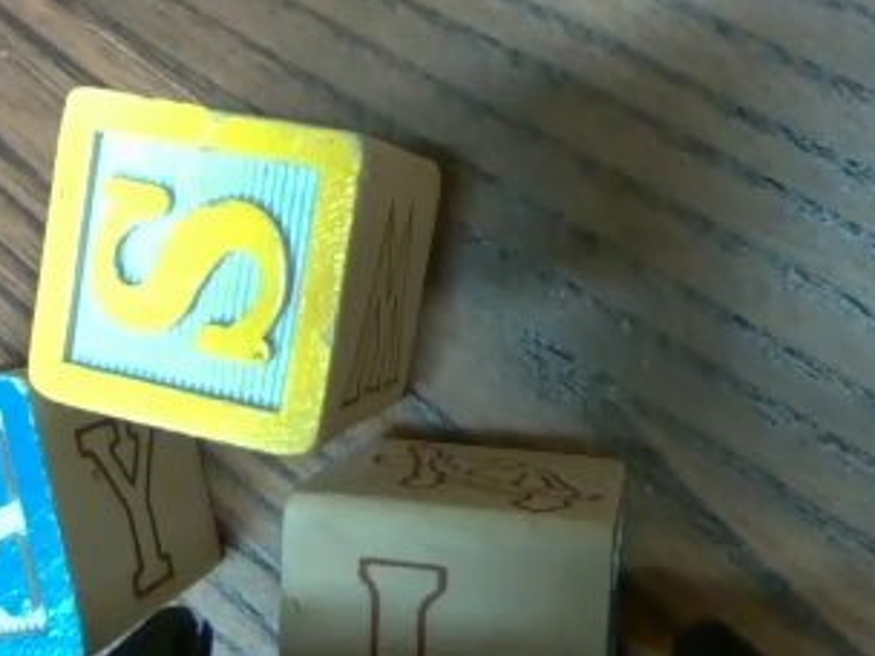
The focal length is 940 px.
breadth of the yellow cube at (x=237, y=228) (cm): 4
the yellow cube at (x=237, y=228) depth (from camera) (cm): 9
